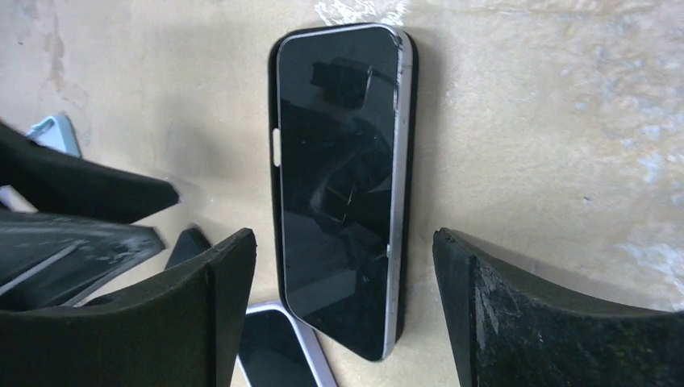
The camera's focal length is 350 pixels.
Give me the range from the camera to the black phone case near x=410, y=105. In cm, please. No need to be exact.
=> ~14 cm.
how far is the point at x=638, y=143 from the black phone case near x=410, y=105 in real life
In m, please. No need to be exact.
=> ~0.08 m.
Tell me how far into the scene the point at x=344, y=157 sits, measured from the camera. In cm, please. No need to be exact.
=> ~15 cm.
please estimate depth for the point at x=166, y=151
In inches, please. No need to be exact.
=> ~10 in.
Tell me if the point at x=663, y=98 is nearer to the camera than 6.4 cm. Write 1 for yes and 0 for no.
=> 0
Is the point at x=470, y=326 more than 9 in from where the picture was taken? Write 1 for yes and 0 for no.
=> 0
